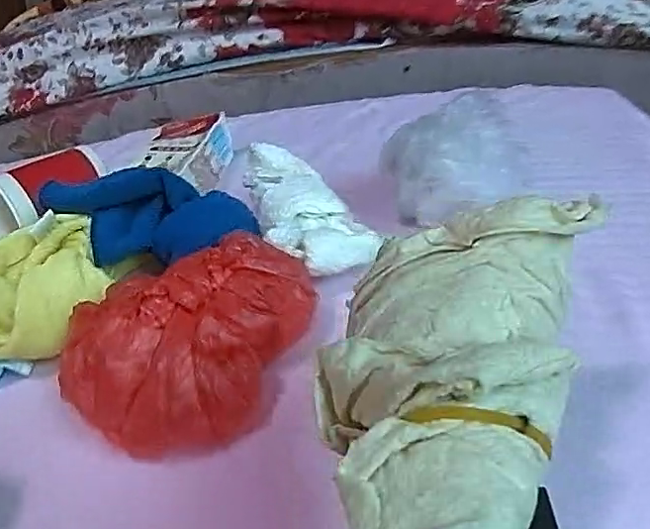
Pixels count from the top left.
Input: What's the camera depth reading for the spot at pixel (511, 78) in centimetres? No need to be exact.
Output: 52
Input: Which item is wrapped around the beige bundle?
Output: A yellowish band is wrapped around it.
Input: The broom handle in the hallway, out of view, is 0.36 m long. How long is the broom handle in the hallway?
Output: 0.36 m
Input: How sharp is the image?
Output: It is somewhat soft, with fine details smeared.
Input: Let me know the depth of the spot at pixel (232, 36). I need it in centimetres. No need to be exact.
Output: 57
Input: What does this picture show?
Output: Several crumpled bags and bunched cloths, along with a small carton and a red and white cylindrical container, lie on a pink sheet with floral fabric behind them.
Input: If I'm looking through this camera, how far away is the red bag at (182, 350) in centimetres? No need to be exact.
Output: 21
